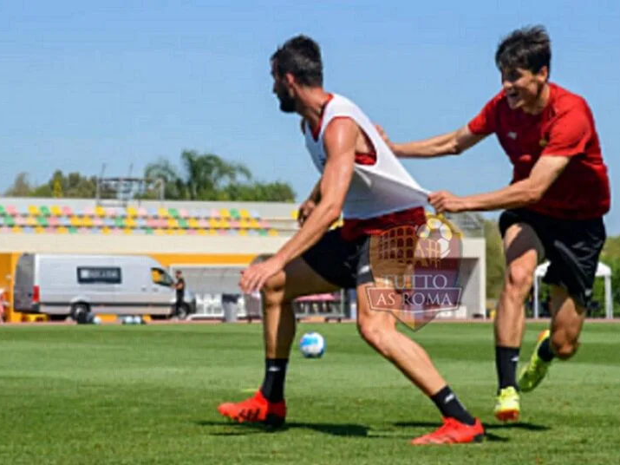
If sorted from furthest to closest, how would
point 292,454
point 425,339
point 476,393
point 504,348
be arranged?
point 425,339
point 476,393
point 504,348
point 292,454

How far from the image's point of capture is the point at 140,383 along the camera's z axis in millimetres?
12723

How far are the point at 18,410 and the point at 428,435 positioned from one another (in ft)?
11.2

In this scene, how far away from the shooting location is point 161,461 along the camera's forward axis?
6619 mm

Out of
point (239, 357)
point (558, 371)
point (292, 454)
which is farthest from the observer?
point (239, 357)

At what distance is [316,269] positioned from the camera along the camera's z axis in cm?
818

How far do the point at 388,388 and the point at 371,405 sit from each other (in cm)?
201

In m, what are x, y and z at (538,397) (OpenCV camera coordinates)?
(1.73, 1.25, 10.92)

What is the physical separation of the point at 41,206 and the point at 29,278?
51.7 ft

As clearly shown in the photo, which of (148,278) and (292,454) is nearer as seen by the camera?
(292,454)

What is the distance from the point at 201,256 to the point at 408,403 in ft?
172

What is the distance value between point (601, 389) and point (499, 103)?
4.13 meters

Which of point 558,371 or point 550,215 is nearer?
point 550,215

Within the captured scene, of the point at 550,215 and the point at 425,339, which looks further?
the point at 425,339

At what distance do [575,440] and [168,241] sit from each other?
181ft

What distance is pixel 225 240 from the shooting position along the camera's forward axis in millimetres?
63896

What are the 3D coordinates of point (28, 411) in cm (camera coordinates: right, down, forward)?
(-188, 120, 964)

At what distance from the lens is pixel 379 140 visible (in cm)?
782

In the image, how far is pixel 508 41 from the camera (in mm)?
8011

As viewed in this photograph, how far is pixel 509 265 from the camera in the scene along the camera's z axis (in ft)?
27.6

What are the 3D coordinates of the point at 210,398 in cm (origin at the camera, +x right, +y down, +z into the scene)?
(-75, 125, 1087)

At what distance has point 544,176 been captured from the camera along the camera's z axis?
7687 mm

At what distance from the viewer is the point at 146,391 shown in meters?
11.6
